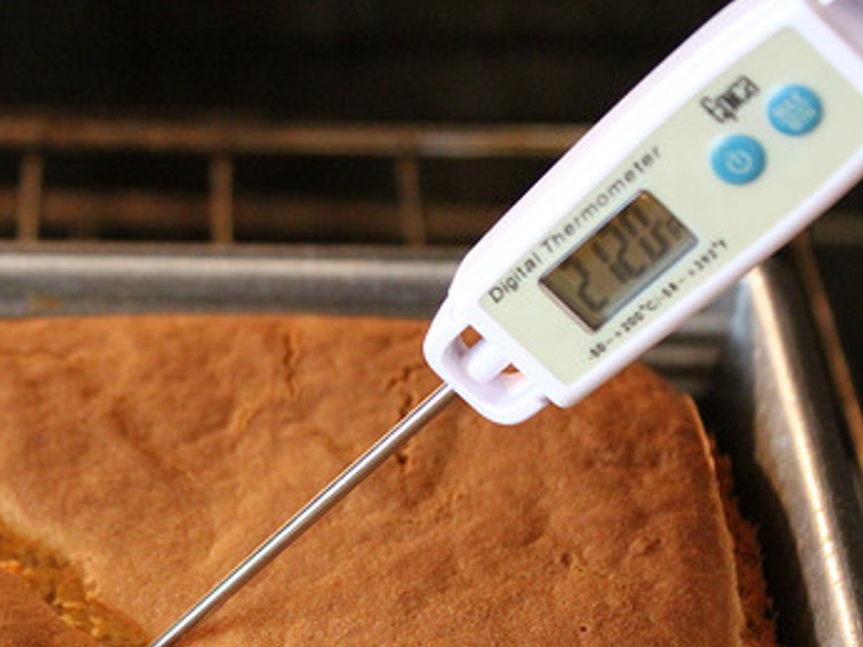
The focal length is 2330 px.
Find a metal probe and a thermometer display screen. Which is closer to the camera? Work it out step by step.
Metal probe: pixel (297, 525), depth ≈ 38.9 cm
Thermometer display screen: pixel (620, 260), depth ≈ 33.7 cm
Depths: 33.7 < 38.9
Answer: thermometer display screen
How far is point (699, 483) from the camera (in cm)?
41.9
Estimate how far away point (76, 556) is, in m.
0.410
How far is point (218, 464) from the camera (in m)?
0.422
